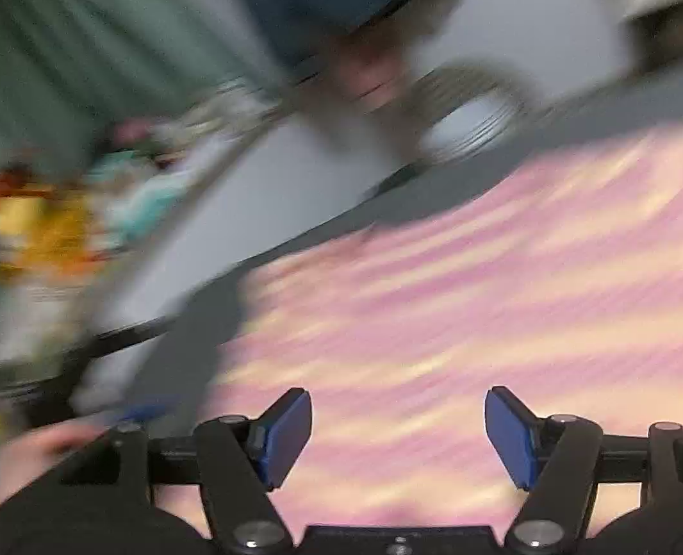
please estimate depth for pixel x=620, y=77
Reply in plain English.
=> 1.34 m.
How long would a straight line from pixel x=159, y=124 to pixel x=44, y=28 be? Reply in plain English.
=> approx 0.63 m
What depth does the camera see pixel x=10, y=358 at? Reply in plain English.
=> The depth is 0.83 m.
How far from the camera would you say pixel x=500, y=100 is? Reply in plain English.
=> It's roughly 1.29 m from the lens.
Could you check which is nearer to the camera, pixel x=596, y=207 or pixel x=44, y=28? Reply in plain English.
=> Pretty sure it's pixel x=596, y=207.
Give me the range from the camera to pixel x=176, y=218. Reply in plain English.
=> I'd say 1.09 m.
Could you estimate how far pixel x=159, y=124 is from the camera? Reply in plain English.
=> Pixel x=159, y=124 sits about 1.54 m away.
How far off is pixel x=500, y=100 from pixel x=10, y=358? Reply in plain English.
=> Somewhere around 1.44 m.
